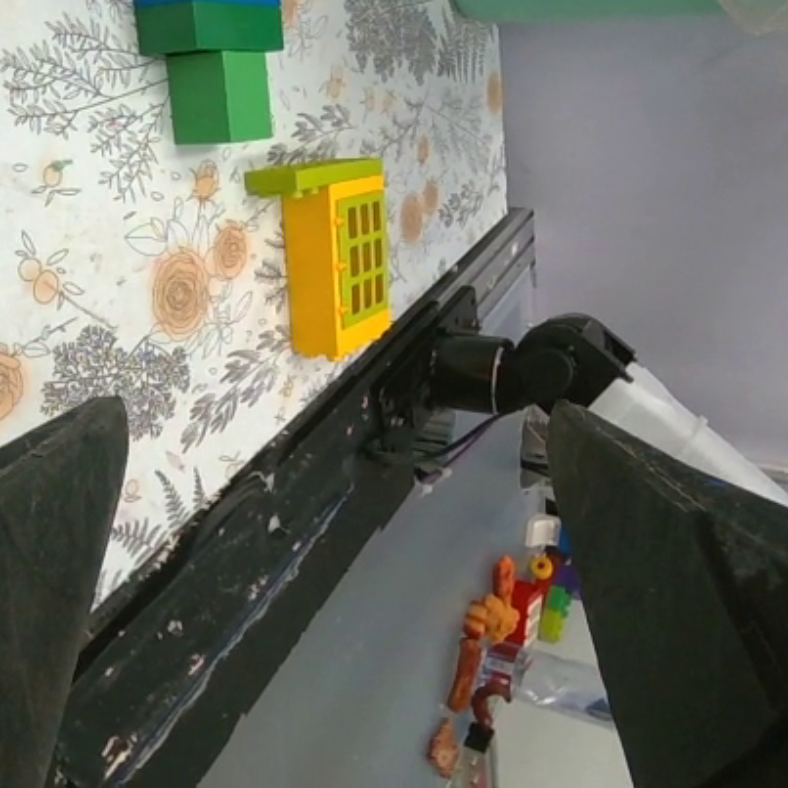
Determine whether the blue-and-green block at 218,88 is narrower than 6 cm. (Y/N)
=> Y
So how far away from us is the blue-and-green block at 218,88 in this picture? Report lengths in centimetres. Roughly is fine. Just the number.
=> 33
